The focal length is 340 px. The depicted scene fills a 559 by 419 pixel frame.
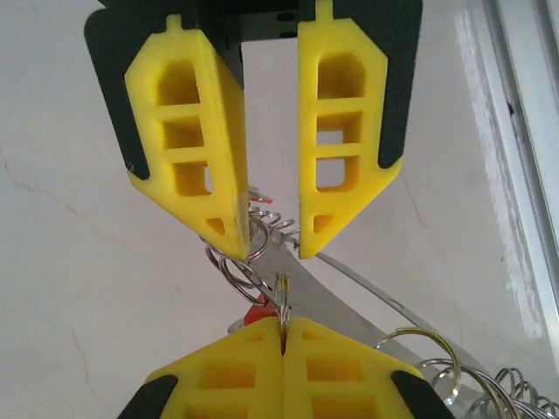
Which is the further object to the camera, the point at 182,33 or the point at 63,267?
the point at 63,267

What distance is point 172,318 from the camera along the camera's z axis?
32.1 centimetres

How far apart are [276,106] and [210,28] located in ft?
0.713

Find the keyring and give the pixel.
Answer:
(284,292)

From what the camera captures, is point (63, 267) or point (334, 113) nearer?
point (334, 113)

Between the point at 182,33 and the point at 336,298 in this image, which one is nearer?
the point at 182,33

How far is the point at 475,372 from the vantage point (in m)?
0.255

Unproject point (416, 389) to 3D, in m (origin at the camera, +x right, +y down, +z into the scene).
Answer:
(0.023, 0.031, 0.058)

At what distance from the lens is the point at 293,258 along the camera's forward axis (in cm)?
28.8

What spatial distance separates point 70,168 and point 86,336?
0.173 m

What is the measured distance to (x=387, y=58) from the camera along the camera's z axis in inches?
2.93

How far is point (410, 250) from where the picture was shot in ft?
0.880

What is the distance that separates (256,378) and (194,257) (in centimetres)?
26.3

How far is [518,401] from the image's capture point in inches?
9.67

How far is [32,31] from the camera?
365 mm

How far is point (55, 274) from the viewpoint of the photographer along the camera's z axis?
357 mm

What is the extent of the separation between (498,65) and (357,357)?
0.896 ft

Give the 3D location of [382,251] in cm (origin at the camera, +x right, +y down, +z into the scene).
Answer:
(8.1, 3.4, 27.3)
